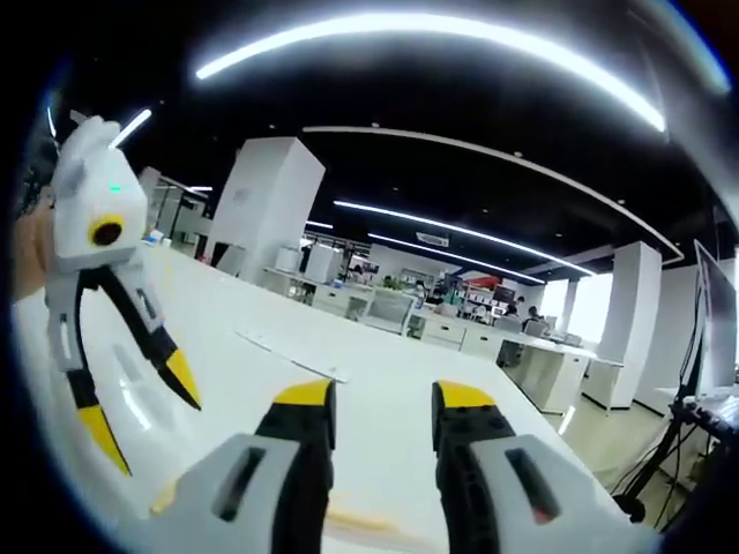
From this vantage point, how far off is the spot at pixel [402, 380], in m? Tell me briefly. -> 0.52 metres from the camera.
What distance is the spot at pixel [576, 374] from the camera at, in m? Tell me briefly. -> Roughly 1.99 metres.
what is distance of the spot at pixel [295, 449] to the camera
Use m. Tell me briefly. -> Close to 0.05 metres.
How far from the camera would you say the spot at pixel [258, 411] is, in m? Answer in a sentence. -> I'd estimate 0.25 metres.
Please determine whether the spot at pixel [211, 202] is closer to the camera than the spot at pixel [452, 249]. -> yes
